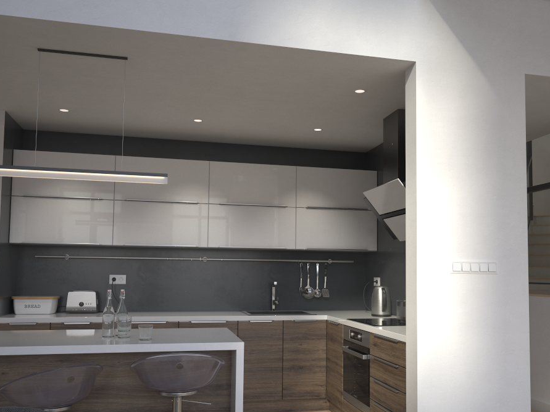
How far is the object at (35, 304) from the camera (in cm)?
476.9
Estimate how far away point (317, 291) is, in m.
5.459
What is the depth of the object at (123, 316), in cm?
304.5
